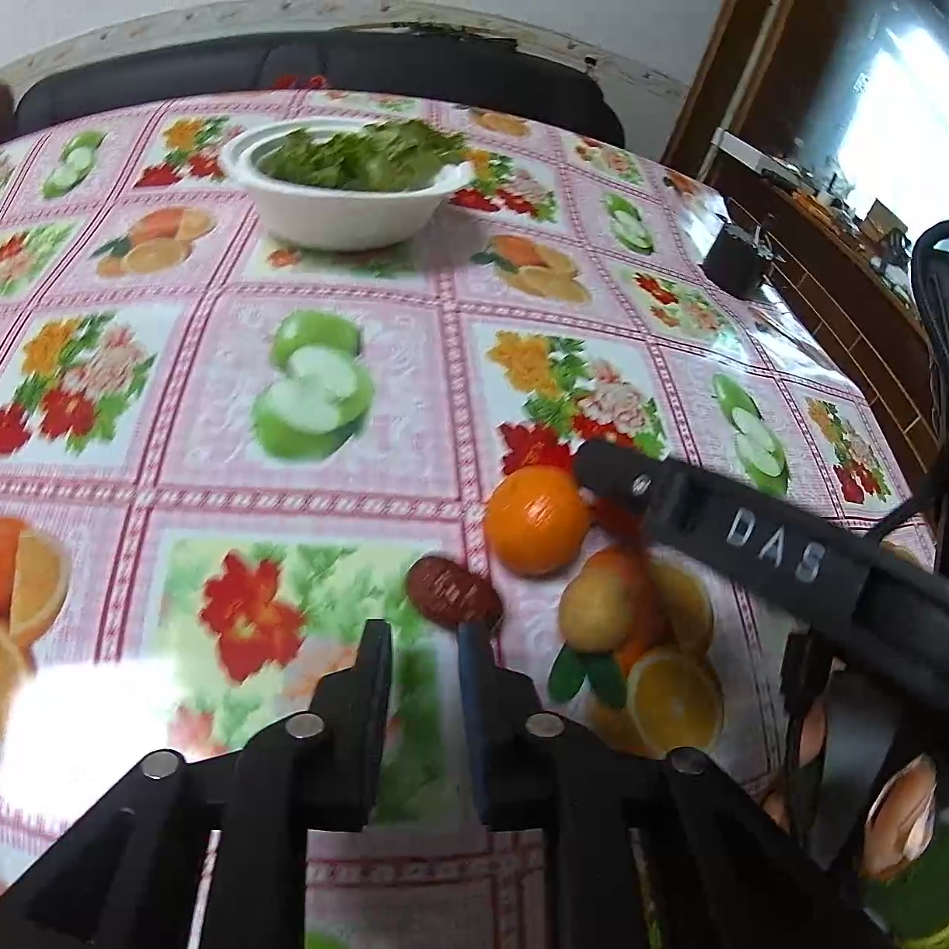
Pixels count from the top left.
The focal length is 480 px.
**Question:** Determine the physical width of the wrinkled dark red date. Report lengths in meters. Leave out the unit.
**Answer:** 0.019

**Question:** Tell me the distance from the viewpoint to the wrinkled dark red date. Report lengths in meters. Leave out the unit.
**Answer:** 0.147

**Question:** Give me the direct distance from the yellow fruit @ [673, 696] to the wrinkled dark red date @ [444, 591]. Report lengths in meters. Leave out the unit.
**Answer:** 0.096

**Question:** How long is the wrinkled dark red date, as best you can tell? Report lengths in meters. Leave out the unit.
**Answer:** 0.033

**Question:** I'd like the distance from the camera to the yellow fruit @ [673, 696]. Report lengths in meters. Leave out the unit.
**Answer:** 0.149

